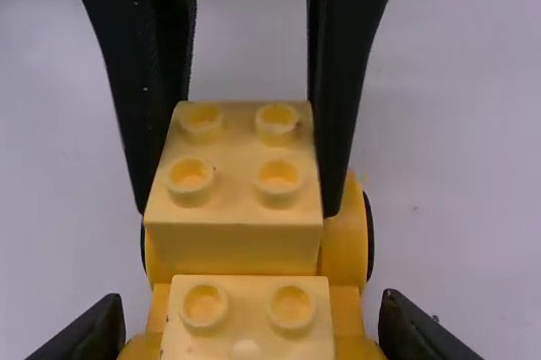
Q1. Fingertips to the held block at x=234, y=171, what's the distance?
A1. ~3.9 centimetres

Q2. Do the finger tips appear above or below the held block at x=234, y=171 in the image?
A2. below

